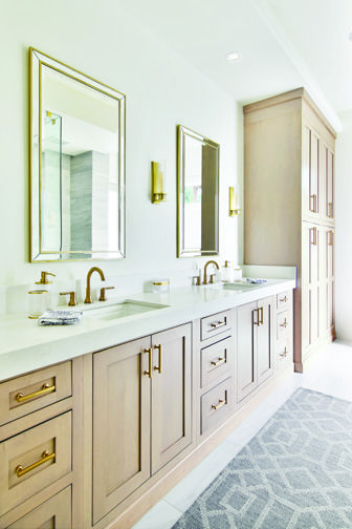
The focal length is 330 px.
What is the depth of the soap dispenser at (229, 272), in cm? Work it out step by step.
Opposite edges: (228, 260), (228, 282)
Physical span: about 19.0 cm
Span in pixels = 282 - 260 = 22 px
Depth = focal length * physical span / span in pixels = 330 * 19.0 / 22 = 285.0 cm
